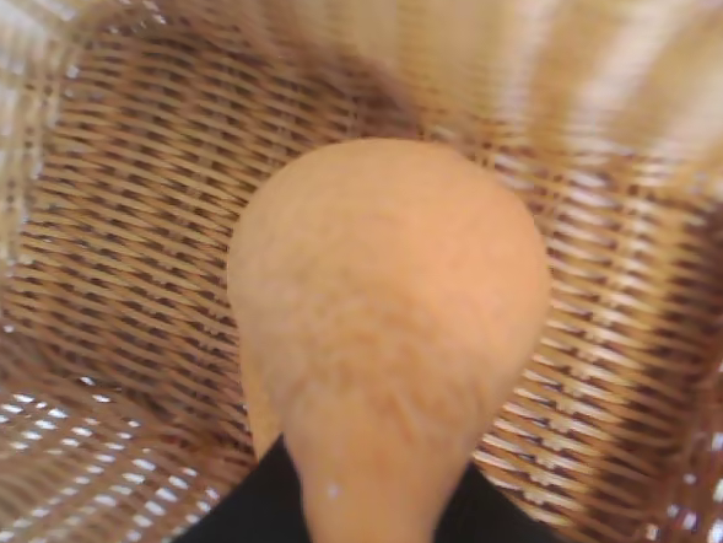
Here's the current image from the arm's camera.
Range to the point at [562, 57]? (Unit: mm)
137
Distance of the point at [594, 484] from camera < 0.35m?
Yes.
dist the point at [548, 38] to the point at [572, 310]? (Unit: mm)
74
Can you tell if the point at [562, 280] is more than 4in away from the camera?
Yes.
